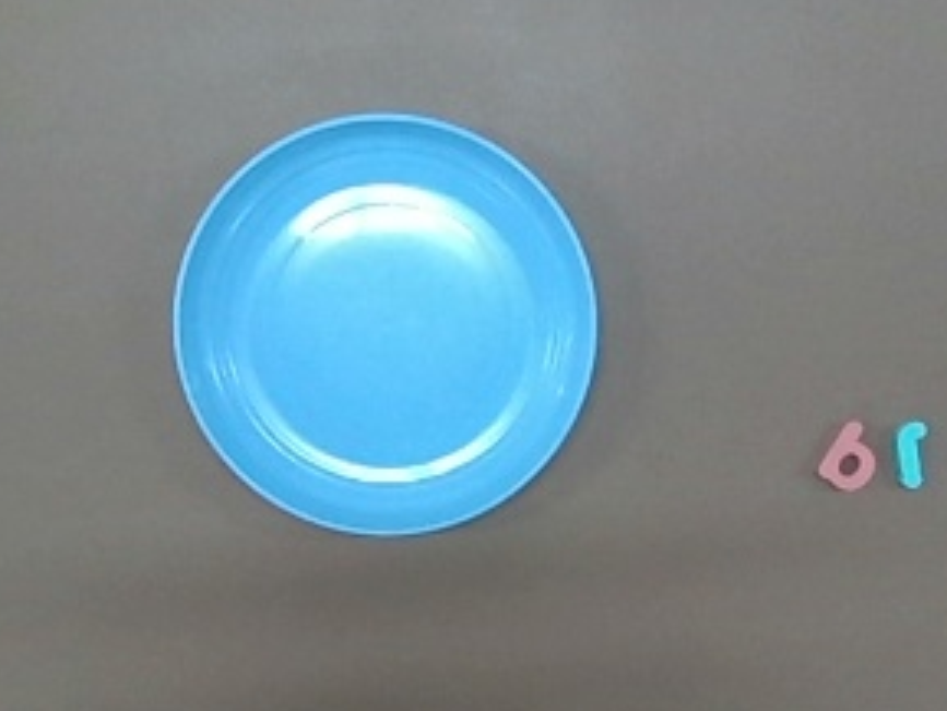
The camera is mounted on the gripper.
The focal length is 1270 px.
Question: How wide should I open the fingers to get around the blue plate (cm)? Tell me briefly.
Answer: Approximately 19.6 cm.

